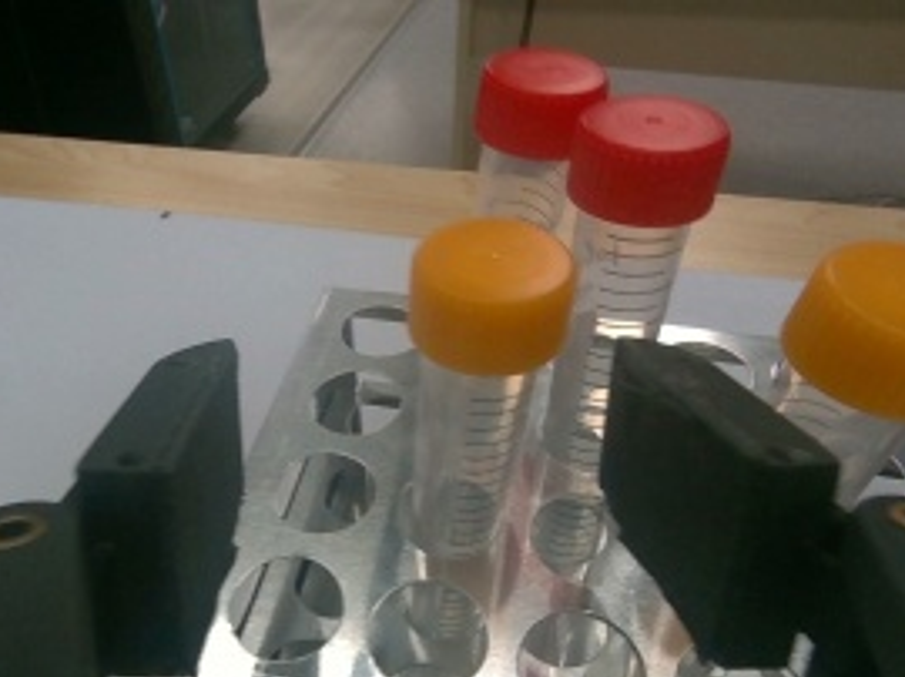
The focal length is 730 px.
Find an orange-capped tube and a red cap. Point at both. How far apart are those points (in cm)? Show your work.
Orange-capped tube: pixel (494, 266), depth ≈ 9.0 cm
Red cap: pixel (651, 139), depth ≈ 9.7 cm
Gap in the image plane ≈ 2.9 cm
Depth gap = 9.7 − 9.0 = 0.7 cm
Distance = √(gap in the image plane² + depth gap²) = √(2.9² + 0.7²) = 3.0 cm
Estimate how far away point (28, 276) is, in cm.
31.5
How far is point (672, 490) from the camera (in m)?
0.081
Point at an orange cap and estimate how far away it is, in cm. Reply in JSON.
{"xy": [903, 326], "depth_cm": 7.8}
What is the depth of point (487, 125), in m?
0.122
